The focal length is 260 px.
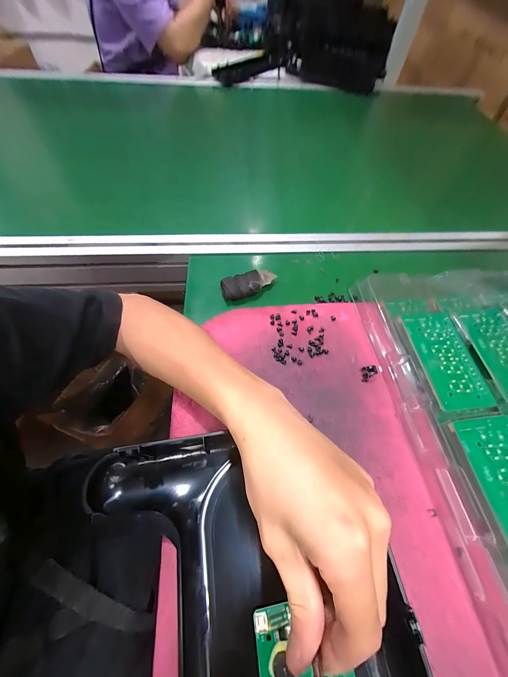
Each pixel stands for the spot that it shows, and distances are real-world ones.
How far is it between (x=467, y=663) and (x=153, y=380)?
90.9 centimetres

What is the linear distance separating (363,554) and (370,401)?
171 millimetres

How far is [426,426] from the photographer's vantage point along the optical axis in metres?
0.245

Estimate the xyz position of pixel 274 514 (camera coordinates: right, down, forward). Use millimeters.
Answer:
(11, 96, 143)

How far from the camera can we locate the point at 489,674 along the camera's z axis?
0.175 m

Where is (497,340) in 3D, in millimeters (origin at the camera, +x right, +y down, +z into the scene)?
(265, 2, 284)

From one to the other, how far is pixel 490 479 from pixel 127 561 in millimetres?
407

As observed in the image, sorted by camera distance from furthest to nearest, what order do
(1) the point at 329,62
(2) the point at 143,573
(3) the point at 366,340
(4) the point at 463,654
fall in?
(1) the point at 329,62 > (2) the point at 143,573 > (3) the point at 366,340 > (4) the point at 463,654

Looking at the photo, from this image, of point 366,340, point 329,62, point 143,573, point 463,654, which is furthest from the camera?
point 329,62

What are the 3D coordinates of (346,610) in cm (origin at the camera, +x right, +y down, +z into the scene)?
(4.1, 12.1, 11.6)

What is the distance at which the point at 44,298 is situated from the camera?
9.47 inches

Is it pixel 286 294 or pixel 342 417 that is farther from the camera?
pixel 286 294

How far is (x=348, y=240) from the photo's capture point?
15.71 inches

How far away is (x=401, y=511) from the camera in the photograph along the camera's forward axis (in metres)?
0.222

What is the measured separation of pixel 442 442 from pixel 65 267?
51.8cm

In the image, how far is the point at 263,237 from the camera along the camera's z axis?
1.295 ft

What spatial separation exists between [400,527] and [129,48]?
4.457 ft

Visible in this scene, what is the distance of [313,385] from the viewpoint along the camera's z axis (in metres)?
0.272

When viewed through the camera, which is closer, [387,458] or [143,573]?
[387,458]

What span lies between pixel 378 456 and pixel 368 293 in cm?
19.0

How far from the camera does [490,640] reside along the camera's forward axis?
0.183 meters

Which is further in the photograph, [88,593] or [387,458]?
[88,593]

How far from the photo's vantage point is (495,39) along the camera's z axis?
82.6cm
